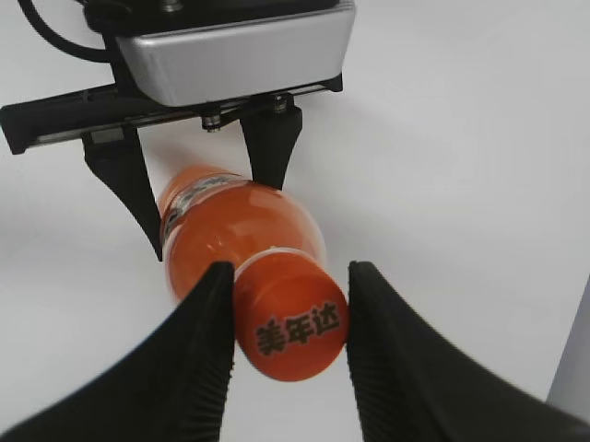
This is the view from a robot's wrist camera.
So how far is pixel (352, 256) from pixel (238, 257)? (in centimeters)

25.9 centimeters

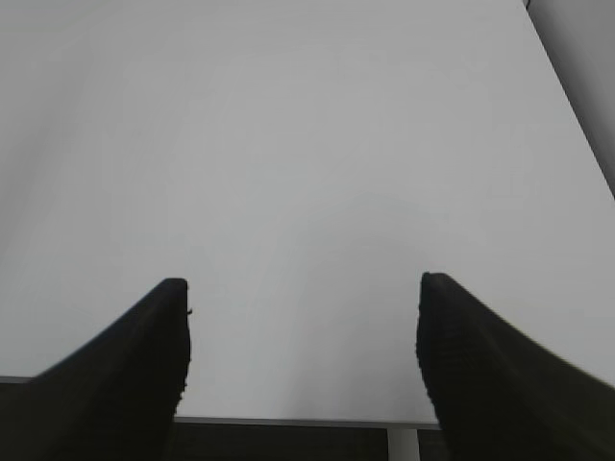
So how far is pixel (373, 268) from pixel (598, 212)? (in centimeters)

22.4 centimeters

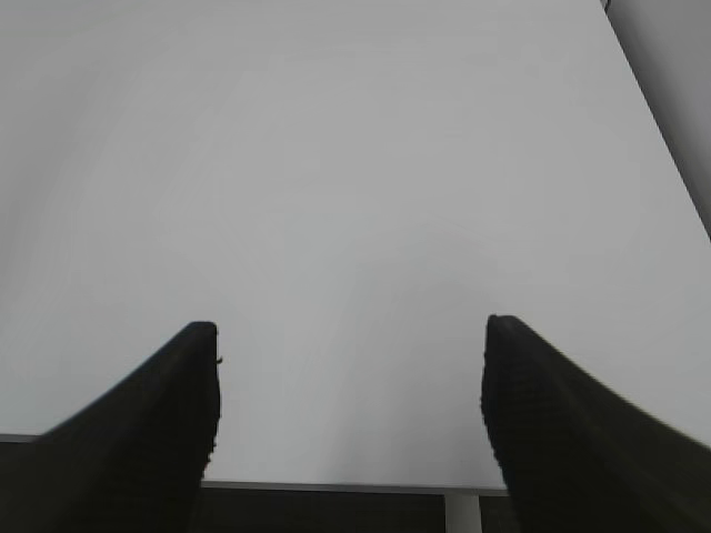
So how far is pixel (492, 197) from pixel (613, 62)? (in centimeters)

25.3 centimeters

